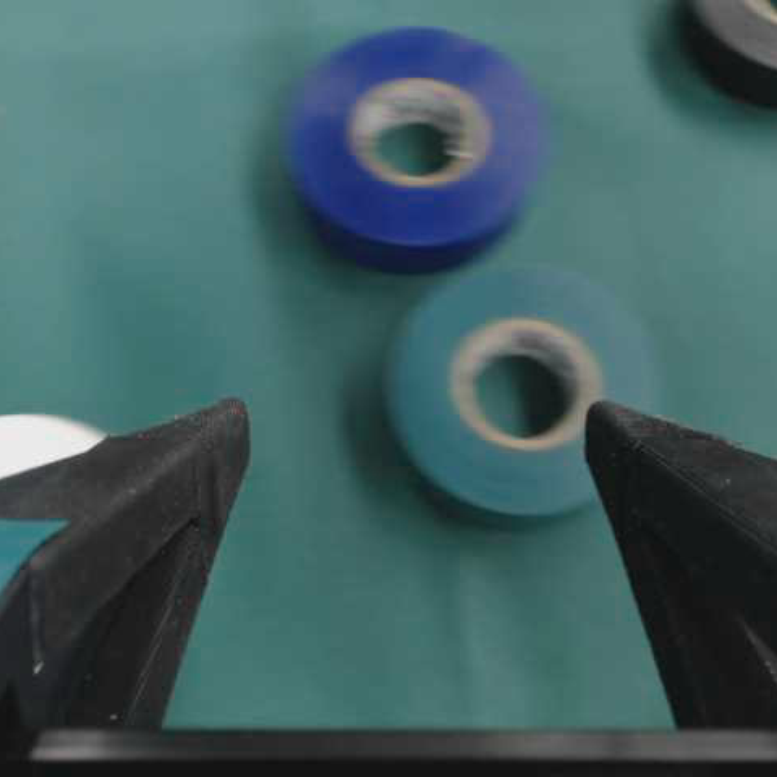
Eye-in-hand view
Could you tell me the width of the blue tape at pixel [395, 227] in cm?
From the image, the width of the blue tape at pixel [395, 227] is estimated at 7.2 centimetres.
